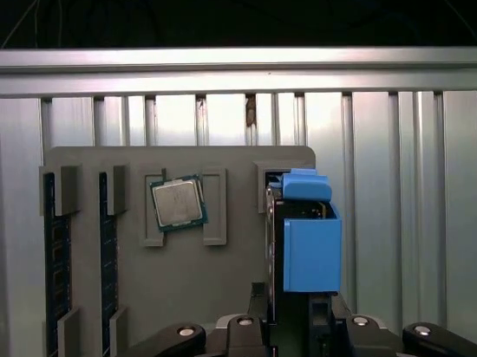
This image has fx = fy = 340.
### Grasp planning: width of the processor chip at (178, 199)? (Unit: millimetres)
35 millimetres

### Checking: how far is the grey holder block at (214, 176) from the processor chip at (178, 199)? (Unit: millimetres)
32 millimetres

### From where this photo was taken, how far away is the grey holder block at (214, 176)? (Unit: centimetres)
27 centimetres

